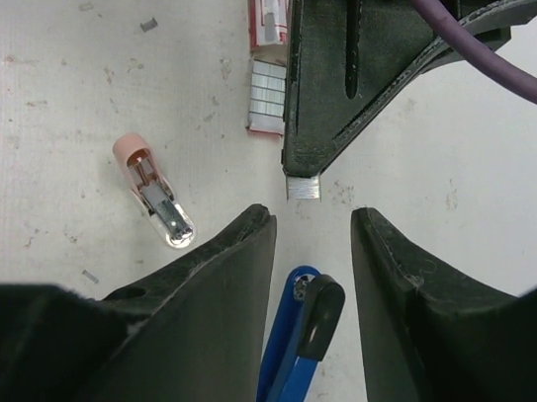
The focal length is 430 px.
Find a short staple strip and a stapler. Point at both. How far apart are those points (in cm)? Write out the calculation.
Short staple strip: pixel (303, 188), depth ≈ 15.8 cm
Stapler: pixel (288, 343), depth ≈ 37.6 cm
Gap across the image ≈ 15.0 cm
Depth gap = 37.6 - 15.8 = 21.8 cm
Straight-line distance = sqrt(gap across the image^2 + depth gap^2) = sqrt(15.0^2 + 21.8^2) = 26.5 cm
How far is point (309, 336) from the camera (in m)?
0.34
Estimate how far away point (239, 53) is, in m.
0.41
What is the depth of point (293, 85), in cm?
15.6
